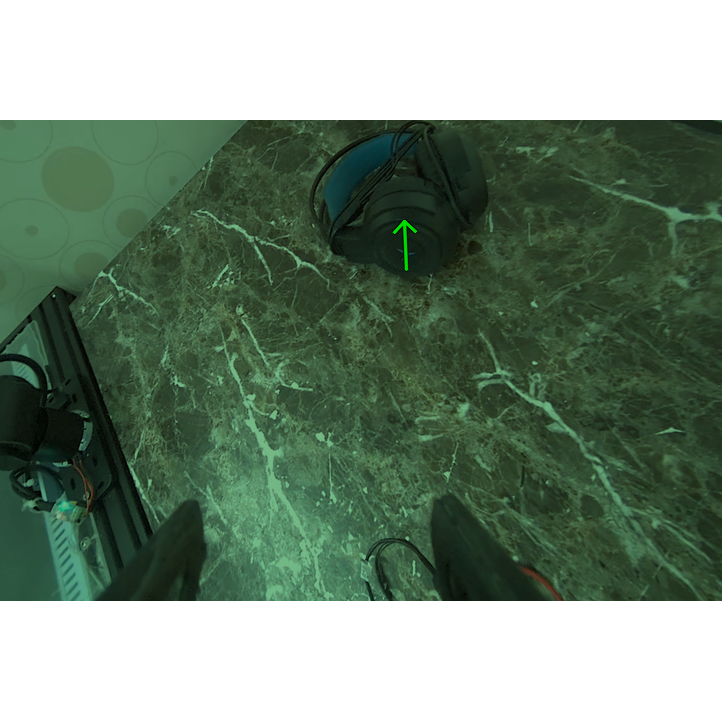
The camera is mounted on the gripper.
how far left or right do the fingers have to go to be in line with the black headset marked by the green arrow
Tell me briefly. Around 84 mm right.
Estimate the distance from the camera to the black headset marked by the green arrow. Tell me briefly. I'd estimate 335 mm.
